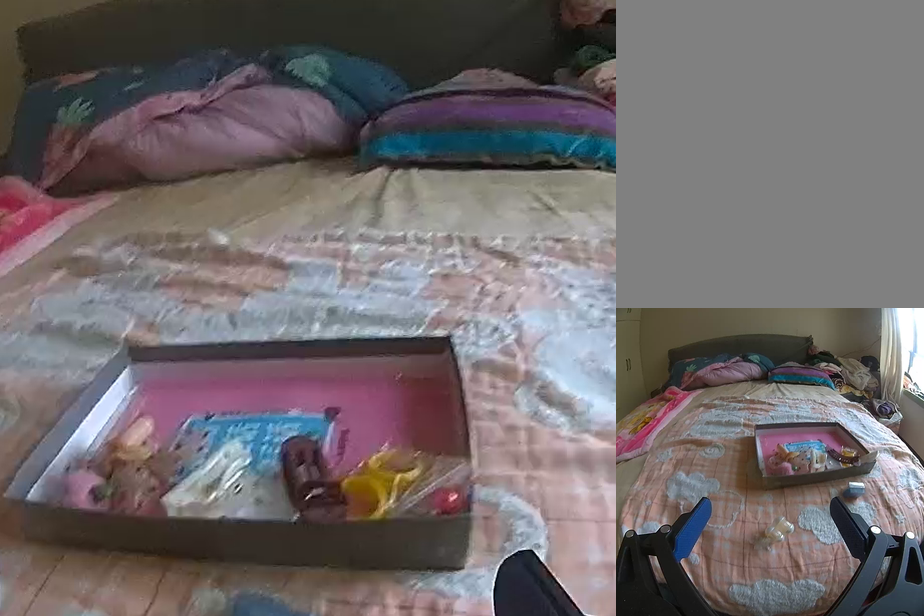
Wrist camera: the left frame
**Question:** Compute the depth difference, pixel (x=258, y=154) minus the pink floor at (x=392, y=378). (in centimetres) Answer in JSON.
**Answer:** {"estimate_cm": 94.7}

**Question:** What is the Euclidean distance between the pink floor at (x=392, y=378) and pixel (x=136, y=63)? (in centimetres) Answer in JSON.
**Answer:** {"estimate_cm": 210.8}

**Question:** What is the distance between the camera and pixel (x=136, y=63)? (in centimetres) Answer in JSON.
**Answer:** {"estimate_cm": 221.8}

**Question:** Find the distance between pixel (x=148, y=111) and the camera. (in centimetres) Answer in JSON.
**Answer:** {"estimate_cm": 142.6}

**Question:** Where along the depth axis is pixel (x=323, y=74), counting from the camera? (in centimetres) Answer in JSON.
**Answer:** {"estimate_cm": 142.7}

